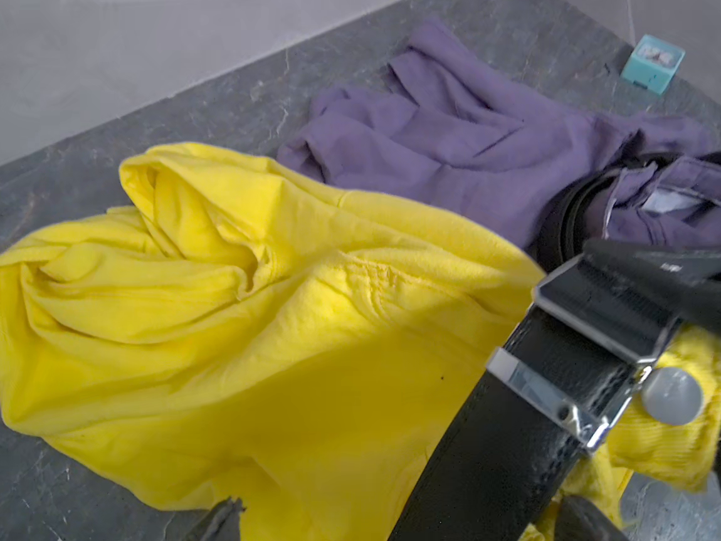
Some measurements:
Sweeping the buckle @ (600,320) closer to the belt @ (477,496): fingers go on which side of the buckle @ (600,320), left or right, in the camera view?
right

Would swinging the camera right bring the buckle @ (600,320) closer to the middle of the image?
yes

